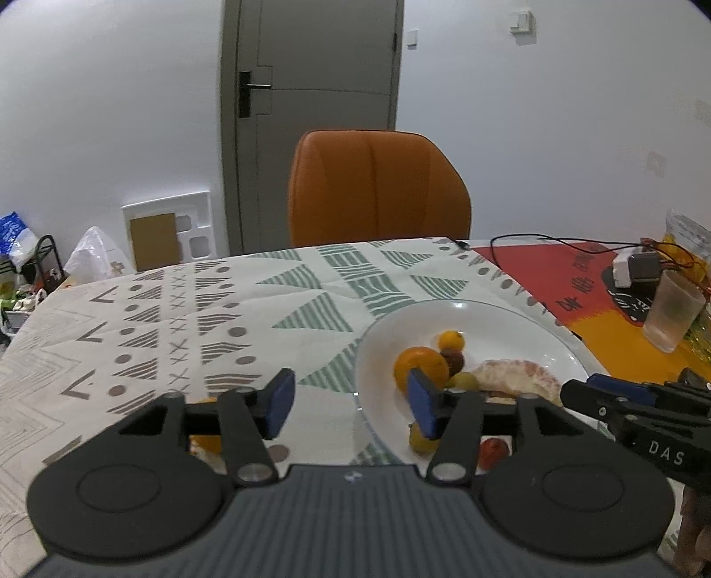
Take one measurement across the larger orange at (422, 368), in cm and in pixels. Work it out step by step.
Actual span ≈ 4.2 cm
Endpoints: (393, 373), (447, 364)
Apparent span = √((447 - 393)² + (373 - 364)²) = 55 px
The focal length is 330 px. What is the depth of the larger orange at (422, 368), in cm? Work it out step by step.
Distance from the camera = focal length · actual span / apparent span = 330 · 4.2 / 55 = 25.2 cm
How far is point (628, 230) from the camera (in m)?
0.618
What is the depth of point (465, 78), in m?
1.040
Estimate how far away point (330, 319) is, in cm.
34.1
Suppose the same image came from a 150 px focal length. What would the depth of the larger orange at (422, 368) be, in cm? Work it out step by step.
Distance from the camera = focal length · actual span / apparent span = 150 · 4.2 / 55 = 11.5 cm
